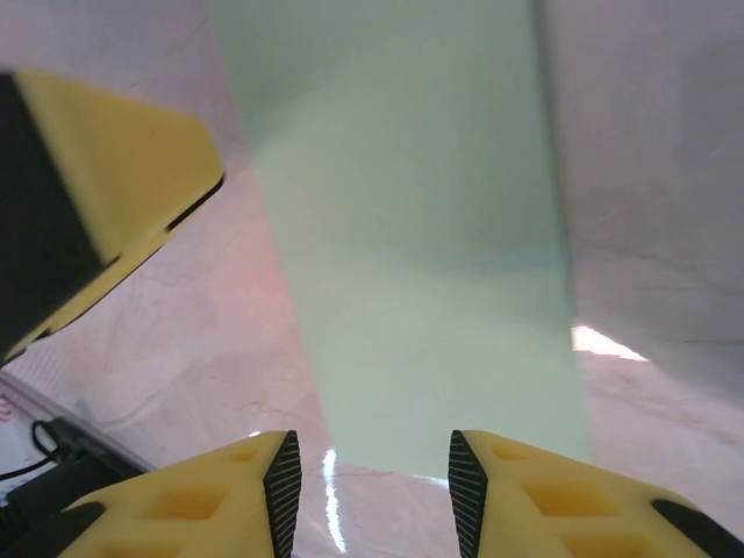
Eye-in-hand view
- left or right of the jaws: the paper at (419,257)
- Right, no doubt.
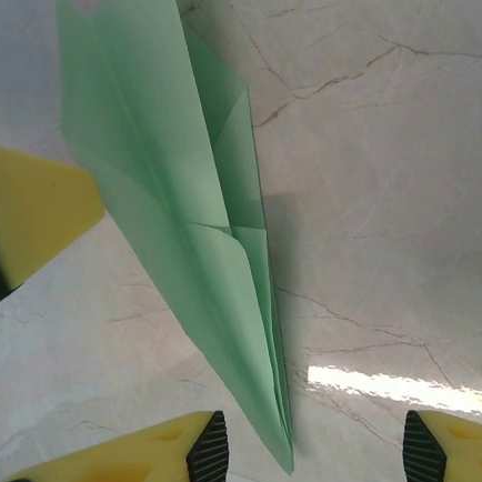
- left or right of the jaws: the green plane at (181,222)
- Left, no doubt.
